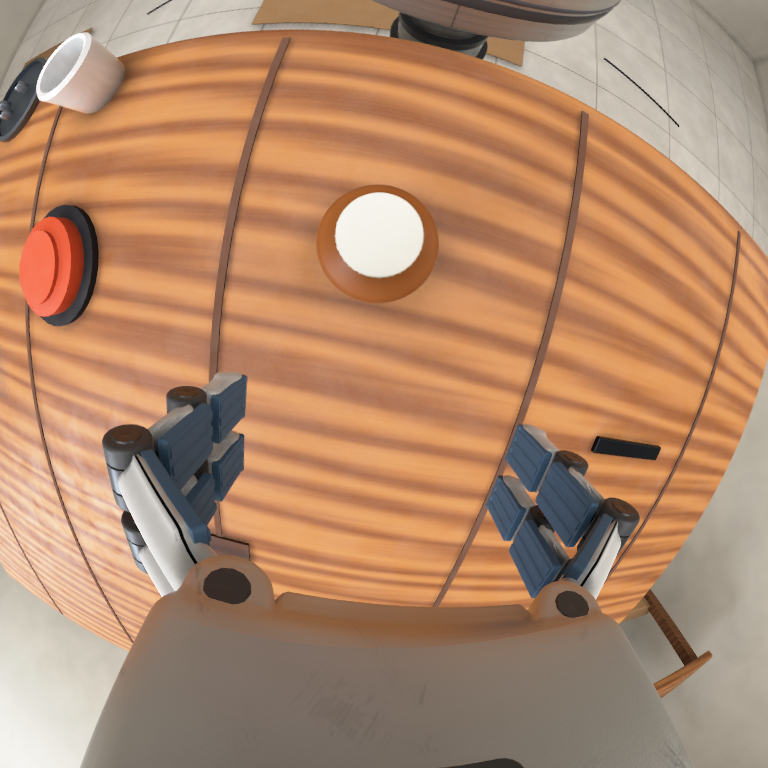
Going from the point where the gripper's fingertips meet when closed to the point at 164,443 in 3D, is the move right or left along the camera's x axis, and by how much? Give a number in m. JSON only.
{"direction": "left", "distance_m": 0.055}

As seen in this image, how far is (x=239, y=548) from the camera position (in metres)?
0.352

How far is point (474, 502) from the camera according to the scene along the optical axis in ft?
1.137

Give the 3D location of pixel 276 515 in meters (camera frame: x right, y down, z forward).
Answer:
(-0.120, 0.147, 0.343)

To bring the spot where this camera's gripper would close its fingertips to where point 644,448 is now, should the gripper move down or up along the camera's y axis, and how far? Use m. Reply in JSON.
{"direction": "down", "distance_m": 0.053}

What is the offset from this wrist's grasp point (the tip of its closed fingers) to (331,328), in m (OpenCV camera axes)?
(-0.042, -0.076, 0.136)

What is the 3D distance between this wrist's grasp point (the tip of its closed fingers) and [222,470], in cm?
6.7

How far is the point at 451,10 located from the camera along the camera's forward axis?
6.43 inches

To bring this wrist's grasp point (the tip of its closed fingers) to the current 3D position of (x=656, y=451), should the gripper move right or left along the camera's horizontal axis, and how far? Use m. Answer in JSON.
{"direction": "right", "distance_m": 0.361}

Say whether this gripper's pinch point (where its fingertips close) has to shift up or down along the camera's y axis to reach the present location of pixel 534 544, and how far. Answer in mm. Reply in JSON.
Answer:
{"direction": "down", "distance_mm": 32}

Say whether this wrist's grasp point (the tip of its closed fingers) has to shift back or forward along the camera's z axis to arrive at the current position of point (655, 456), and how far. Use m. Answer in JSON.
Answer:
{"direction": "forward", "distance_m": 0.191}

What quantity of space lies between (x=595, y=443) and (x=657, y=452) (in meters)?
0.124

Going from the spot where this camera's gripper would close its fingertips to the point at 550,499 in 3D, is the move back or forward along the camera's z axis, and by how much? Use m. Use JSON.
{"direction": "back", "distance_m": 0.037}

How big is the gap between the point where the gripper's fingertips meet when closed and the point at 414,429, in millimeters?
172

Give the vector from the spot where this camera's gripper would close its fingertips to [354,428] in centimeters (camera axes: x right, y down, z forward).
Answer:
(-2.5, 1.3, 16.6)

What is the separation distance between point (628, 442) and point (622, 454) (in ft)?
0.054

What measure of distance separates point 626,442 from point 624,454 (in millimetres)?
17

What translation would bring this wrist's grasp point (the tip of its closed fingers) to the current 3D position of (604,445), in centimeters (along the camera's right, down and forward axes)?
(25.6, 4.2, 17.8)

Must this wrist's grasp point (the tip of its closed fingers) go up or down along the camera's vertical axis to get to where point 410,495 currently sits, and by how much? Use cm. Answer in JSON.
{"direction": "down", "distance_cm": 8.8}

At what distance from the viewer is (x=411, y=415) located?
1.017 ft
